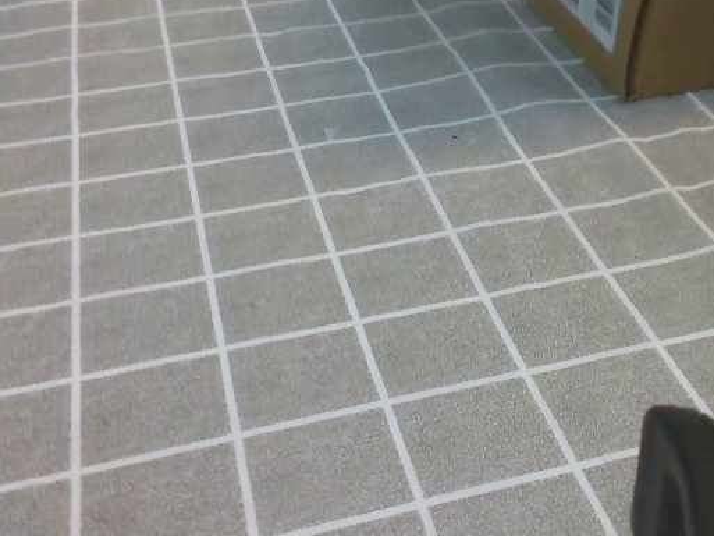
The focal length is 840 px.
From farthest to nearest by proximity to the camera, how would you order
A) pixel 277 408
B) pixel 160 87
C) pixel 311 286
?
pixel 160 87 > pixel 311 286 > pixel 277 408

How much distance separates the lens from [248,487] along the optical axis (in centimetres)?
24.9

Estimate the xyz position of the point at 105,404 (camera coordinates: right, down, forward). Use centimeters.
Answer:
(-8.1, 4.4, 27.6)

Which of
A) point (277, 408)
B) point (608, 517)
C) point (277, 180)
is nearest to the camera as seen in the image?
point (608, 517)

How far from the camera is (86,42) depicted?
473 mm

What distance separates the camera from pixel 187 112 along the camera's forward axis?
1.362 ft

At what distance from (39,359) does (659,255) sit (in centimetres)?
22.9

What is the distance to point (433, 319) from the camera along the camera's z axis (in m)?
0.301

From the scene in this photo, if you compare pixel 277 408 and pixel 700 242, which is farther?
pixel 700 242

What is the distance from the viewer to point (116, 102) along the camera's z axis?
42.4 centimetres

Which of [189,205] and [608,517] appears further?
[189,205]

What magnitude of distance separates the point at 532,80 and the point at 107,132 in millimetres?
209

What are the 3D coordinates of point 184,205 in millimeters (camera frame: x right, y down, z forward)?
(-72, -26, 358)

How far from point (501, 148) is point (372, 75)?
9.1cm

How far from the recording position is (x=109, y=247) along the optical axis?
1.108 ft

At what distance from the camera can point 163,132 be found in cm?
40.2

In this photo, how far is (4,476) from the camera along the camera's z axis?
0.256m

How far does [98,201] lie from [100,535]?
0.164 metres

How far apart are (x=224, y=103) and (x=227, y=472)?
0.722 ft

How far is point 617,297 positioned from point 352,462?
11.9 cm

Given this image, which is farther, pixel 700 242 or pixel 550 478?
pixel 700 242

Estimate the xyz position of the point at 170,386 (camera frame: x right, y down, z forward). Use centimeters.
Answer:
(-6.2, 3.9, 28.1)

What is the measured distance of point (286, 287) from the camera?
316 mm
